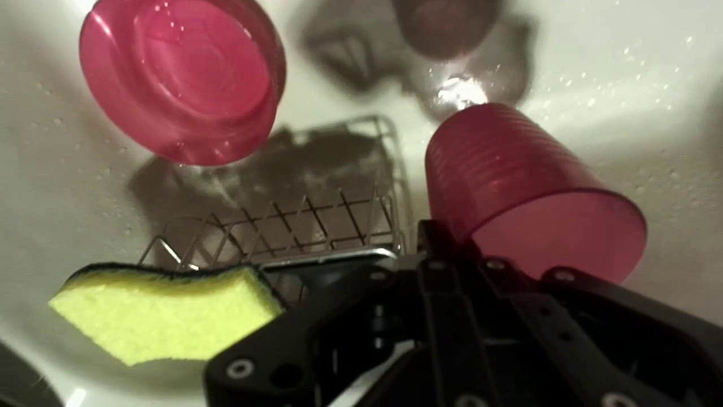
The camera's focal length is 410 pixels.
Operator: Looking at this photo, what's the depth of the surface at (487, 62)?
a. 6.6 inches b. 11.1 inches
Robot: b
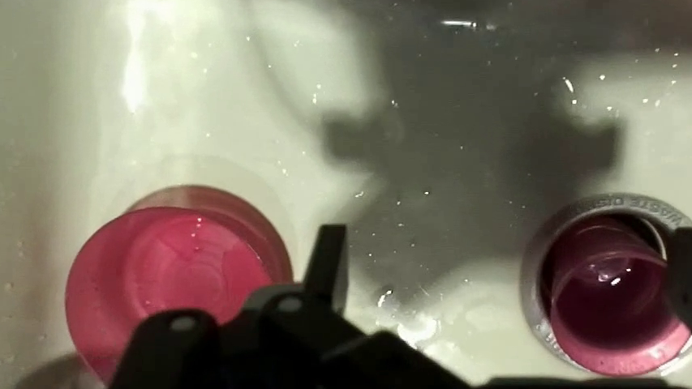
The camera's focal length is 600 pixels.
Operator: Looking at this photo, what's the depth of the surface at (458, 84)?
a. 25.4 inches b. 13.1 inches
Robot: b
